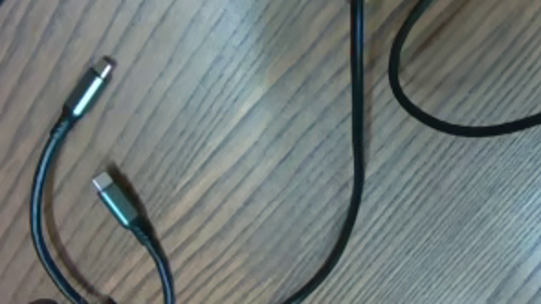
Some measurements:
**Question:** Which is further off, pixel column 237, row 57 or pixel column 114, row 286?
**Answer:** pixel column 114, row 286

**Question:** Camera distance of pixel column 35, row 86? [centimeters] A rough figure will do. Just the number.
**Answer:** 30

**Question:** Give the depth of pixel column 312, row 255 relative to the camera. [centimeters] A rough figure will do. Just the number.
**Answer:** 31

**Question:** Now find how far pixel column 114, row 286 is from pixel column 189, row 57. [centimeters] A rough figure will do. Just the number.
**Answer:** 13

**Question:** what is distance between pixel column 508, row 262 and pixel column 312, row 255
[centimeters] A rough figure will do. Just the number.
**Answer:** 10

**Question:** What is the depth value of pixel column 508, row 262? [centimeters] A rough figure will do. Just the number.
**Answer:** 30

**Question:** What is the direct line distance between pixel column 237, row 57 and pixel column 35, row 86? [centimeters] A rough figure will do. Just the number.
**Answer:** 10

